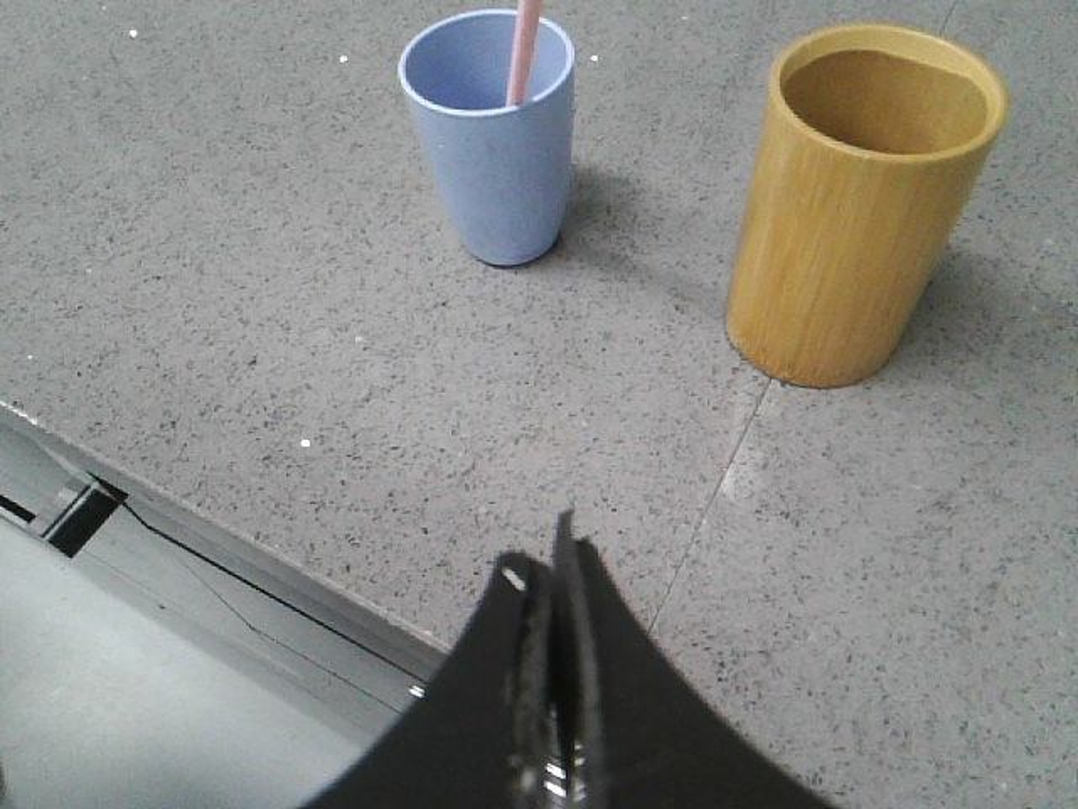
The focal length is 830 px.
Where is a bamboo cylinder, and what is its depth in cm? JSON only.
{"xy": [885, 117], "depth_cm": 34.3}
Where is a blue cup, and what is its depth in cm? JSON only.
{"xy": [499, 159], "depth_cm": 36.6}
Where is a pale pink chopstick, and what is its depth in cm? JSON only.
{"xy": [526, 34], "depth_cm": 30.9}
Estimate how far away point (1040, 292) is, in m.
0.407
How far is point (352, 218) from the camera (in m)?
0.473
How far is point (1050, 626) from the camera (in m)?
0.313
